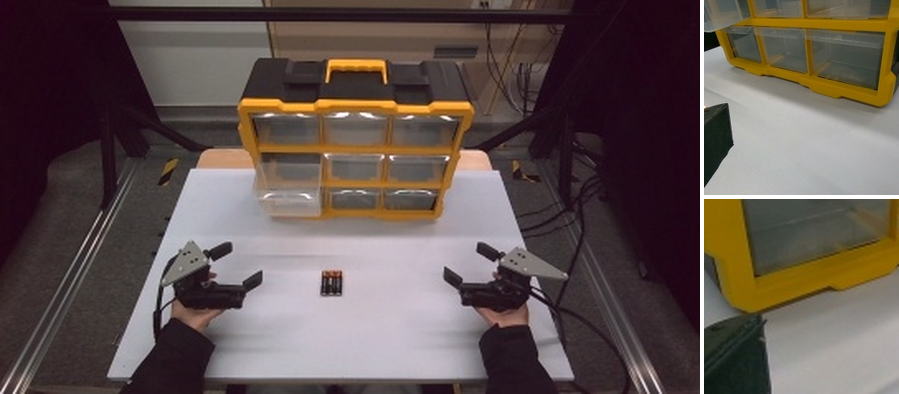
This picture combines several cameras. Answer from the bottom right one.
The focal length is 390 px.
Between the spot at (719, 219) and the spot at (802, 242), which is nearer the lens?
Answer: spot at (719, 219)
Between the spot at (720, 331) and the spot at (784, 226), which is nearer the lens?
Answer: spot at (720, 331)
Estimate depth: the spot at (766, 277). [m] A rough figure will do. Leave out the unit.
Answer: 0.27
Along the viewing direction, how far away is the spot at (834, 302) in m? A rough figure will do. Leave out the unit.
Answer: 0.29
Need depth of the spot at (774, 261) from the camera. [m] A rough figure will do. Leave out the unit.
Answer: 0.28
What's the length of the vector from the spot at (766, 277) to the spot at (834, 302) in m? A rough figure will do. Leave out the unit.
Answer: 0.05
